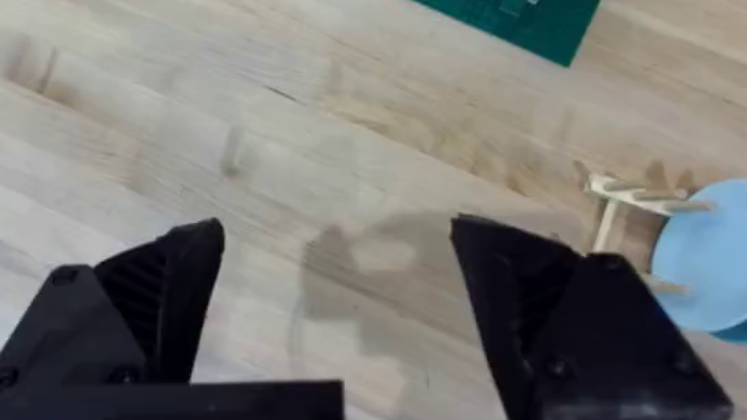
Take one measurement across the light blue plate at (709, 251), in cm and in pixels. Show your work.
Actual span ≈ 11.6 cm
Opposite edges: (708, 186), (708, 331)
Apparent span = 331 − 186 = 145 px
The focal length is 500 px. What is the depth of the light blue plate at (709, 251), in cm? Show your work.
Distance = focal length × actual span / apparent span = 500 × 11.6 / 145 = 40.0 cm
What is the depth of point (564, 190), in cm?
43.2
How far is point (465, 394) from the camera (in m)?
0.425
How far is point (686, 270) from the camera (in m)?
0.393
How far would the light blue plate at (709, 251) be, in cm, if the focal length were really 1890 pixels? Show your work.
Distance = focal length × actual span / apparent span = 1890 × 11.6 / 145 = 151.2 cm
